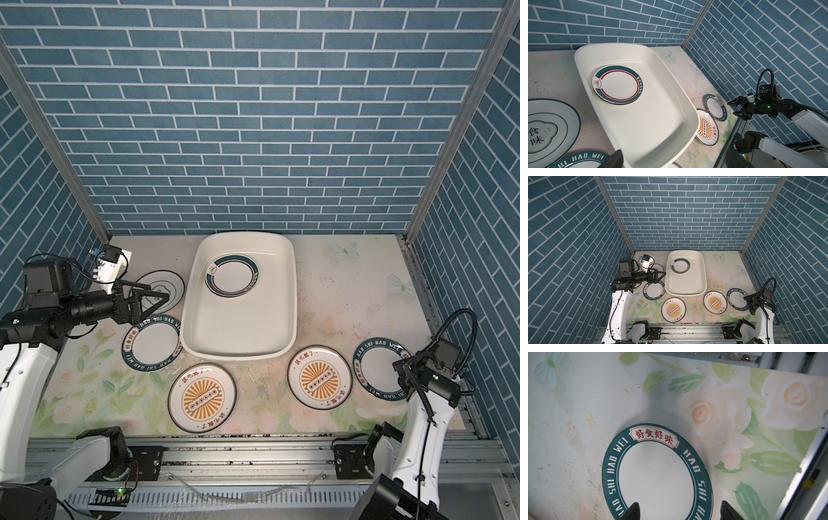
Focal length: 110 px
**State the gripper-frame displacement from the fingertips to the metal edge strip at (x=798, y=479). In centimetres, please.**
Right 13.0 cm, up 0.2 cm, forward 2.7 cm

